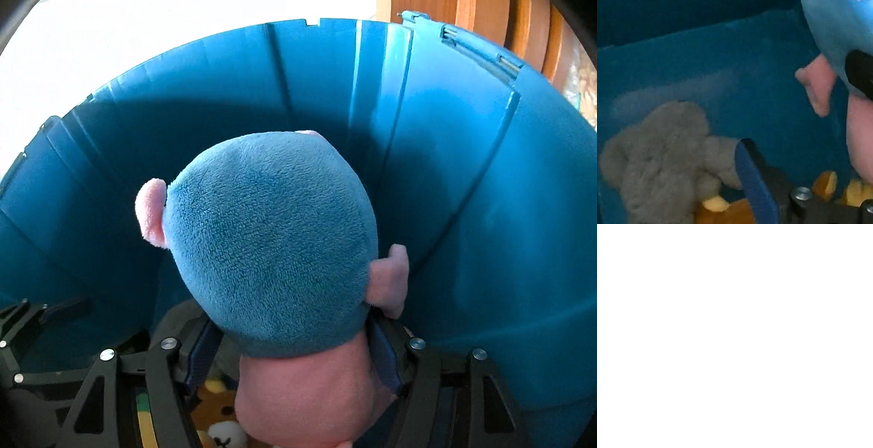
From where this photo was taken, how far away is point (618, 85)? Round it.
0.26 metres
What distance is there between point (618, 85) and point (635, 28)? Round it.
0.07 metres
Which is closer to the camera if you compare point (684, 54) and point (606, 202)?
point (606, 202)
